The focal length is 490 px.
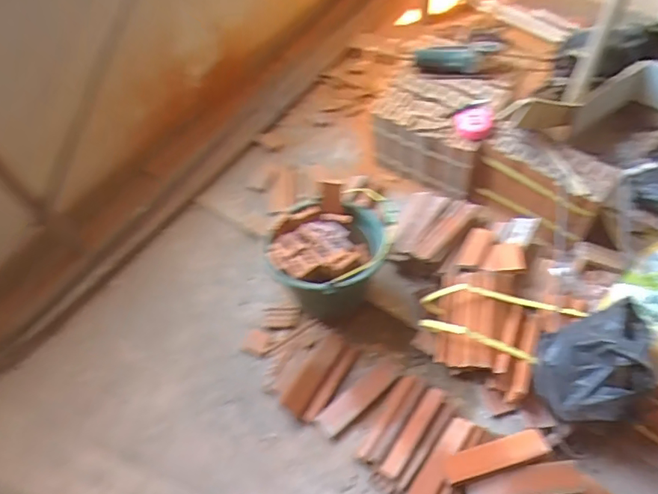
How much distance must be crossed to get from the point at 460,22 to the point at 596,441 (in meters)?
1.443

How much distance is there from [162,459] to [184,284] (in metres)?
0.472

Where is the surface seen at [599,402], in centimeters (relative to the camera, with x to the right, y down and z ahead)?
(53.1, 30.5, 97.1)

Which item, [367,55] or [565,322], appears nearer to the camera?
[565,322]

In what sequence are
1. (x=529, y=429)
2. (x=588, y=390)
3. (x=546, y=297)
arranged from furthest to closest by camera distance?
(x=546, y=297) → (x=529, y=429) → (x=588, y=390)

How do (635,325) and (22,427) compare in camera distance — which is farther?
(22,427)

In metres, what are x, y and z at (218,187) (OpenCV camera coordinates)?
(-0.354, -0.191, 1.587)

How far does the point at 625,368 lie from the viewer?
0.950m

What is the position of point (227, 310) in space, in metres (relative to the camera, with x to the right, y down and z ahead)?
(-0.288, 0.180, 1.408)

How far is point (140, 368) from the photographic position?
128.3cm

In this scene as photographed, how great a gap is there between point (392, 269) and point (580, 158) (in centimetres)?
59.0

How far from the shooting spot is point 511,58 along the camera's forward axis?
1636mm

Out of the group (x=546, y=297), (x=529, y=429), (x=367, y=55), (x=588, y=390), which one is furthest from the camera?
(x=367, y=55)

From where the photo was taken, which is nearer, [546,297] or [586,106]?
[546,297]

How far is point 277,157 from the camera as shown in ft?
5.389

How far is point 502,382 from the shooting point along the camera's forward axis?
1178 millimetres

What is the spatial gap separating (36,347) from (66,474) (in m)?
0.388

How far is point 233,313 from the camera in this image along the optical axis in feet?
4.591

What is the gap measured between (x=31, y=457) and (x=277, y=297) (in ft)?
2.334

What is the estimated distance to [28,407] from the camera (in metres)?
1.277

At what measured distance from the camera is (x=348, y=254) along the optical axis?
118.0 cm

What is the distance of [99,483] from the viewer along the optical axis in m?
1.143

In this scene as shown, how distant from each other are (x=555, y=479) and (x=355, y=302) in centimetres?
60.9
